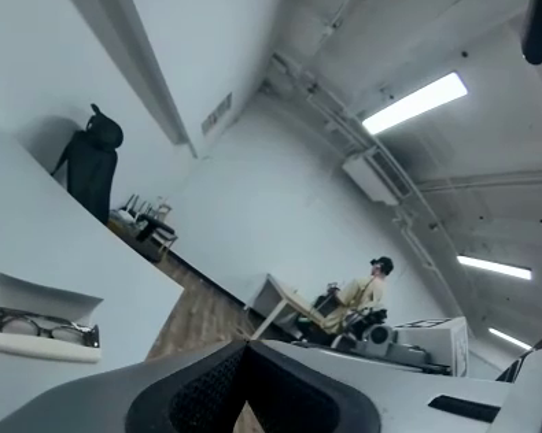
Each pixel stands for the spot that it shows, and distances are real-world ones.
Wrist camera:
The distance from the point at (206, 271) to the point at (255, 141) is 7.3 ft.
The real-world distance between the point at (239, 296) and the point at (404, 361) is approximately 11.1 ft.
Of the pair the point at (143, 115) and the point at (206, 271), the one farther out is the point at (206, 271).
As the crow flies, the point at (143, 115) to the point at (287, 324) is 11.9 ft.
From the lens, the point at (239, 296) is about 10.6 ft away.
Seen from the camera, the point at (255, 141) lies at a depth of 10.6 ft.
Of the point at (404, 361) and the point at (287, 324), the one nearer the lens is the point at (404, 361).
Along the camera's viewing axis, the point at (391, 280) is 12.9 ft out.
